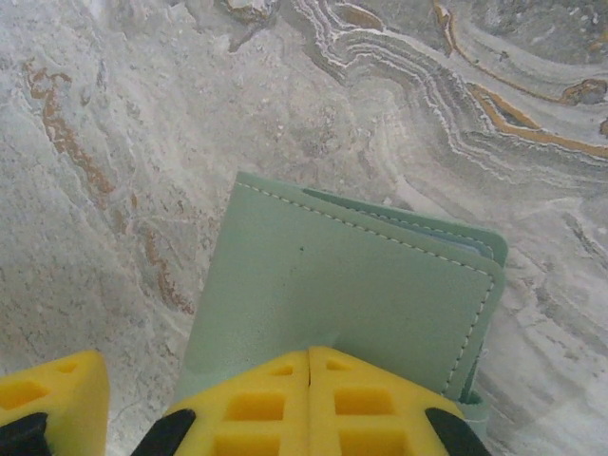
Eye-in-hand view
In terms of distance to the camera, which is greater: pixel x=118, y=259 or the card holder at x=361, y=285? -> pixel x=118, y=259
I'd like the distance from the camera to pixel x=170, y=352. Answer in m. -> 0.118
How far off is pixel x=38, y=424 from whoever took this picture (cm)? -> 7.2
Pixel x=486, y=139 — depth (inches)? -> 3.7
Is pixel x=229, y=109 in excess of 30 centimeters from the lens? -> No.
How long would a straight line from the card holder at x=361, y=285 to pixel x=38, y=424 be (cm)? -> 7.2
